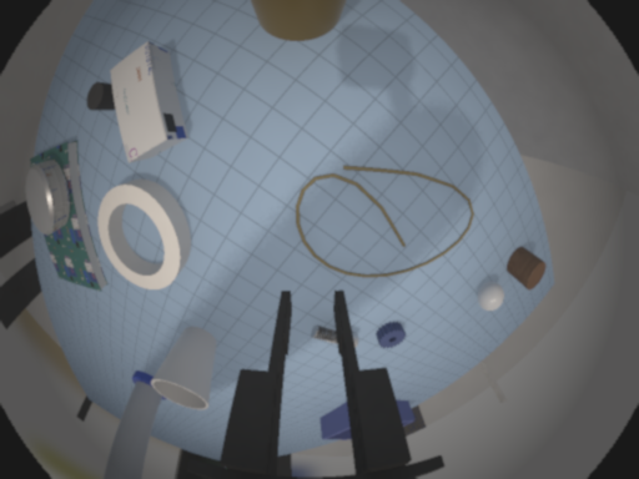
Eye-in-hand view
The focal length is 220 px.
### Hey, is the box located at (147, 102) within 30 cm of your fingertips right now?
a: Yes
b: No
a

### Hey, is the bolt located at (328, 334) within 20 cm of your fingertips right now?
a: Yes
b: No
a

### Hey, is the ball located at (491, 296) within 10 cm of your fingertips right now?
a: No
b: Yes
a

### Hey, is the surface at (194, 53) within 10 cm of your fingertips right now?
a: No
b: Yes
a

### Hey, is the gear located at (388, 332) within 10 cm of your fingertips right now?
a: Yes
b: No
b

